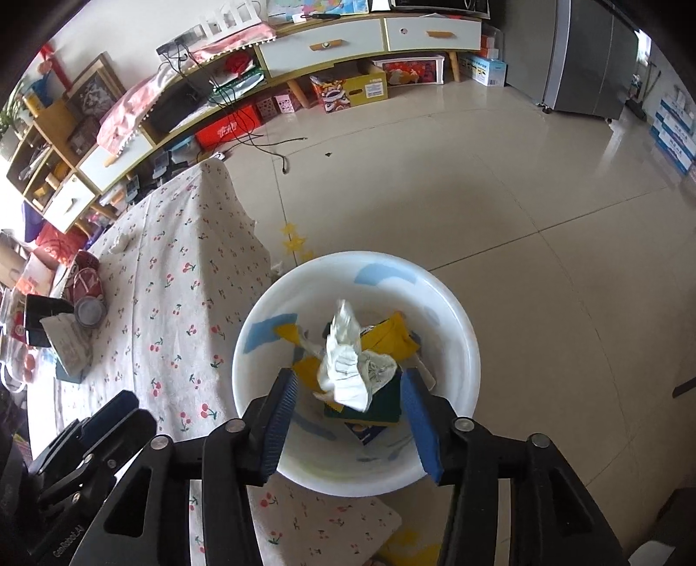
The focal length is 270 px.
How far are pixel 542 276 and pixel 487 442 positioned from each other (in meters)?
0.59

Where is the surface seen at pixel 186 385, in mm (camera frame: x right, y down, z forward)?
(-140, 68, 192)

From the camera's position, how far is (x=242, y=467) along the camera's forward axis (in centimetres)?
6.0

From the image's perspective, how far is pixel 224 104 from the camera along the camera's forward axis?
0.70 meters

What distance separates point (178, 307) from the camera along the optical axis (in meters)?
0.22

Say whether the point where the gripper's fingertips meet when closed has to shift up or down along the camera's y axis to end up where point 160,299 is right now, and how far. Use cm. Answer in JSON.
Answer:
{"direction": "up", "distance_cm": 4.4}

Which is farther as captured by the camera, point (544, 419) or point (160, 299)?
point (544, 419)

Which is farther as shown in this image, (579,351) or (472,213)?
(472,213)

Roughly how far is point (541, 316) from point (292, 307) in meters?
0.51

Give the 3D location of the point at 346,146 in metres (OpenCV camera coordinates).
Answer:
(-0.013, -0.506, 0.741)

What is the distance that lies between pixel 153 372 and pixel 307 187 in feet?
2.07

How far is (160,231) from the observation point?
10.65 inches

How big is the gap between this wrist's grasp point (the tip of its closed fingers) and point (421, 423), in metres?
0.05

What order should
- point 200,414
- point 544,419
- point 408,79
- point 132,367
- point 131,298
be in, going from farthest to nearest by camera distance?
point 408,79
point 544,419
point 131,298
point 132,367
point 200,414

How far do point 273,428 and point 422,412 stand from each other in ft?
0.17

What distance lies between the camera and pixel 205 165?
0.33 m

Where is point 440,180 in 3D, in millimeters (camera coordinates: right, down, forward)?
(240, -335, 629)

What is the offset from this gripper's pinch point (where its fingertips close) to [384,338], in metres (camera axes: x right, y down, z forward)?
(0.033, -0.005, 0.136)

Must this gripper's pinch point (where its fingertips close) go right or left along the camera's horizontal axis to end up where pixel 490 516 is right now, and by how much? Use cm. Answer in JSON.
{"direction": "right", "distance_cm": 3.0}

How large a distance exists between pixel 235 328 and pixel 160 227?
190mm

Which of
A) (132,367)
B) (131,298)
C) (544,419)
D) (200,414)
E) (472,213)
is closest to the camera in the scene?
(200,414)

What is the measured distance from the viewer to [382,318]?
11.11 inches

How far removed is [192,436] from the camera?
0.17m

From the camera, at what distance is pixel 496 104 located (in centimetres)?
77.6

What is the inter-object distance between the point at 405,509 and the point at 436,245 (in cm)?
53.9

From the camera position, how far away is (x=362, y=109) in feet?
2.72

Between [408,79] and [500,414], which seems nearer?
[500,414]
